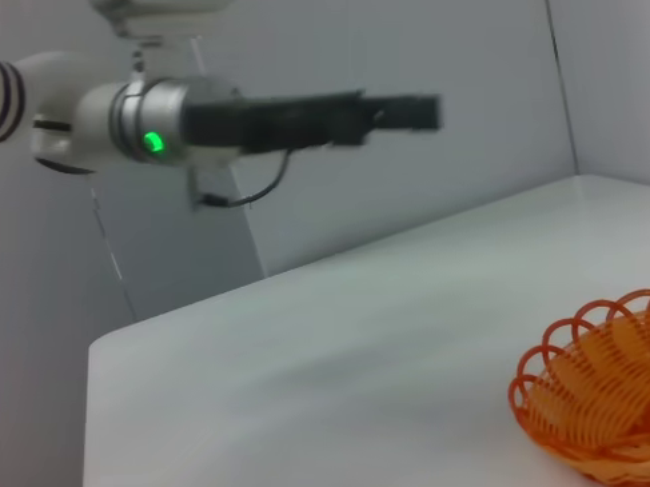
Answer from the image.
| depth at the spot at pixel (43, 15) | 110 centimetres |
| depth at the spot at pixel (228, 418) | 59 centimetres |
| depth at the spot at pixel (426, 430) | 50 centimetres |
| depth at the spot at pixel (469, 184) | 95 centimetres |
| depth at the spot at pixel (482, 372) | 55 centimetres |
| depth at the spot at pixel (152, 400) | 66 centimetres |
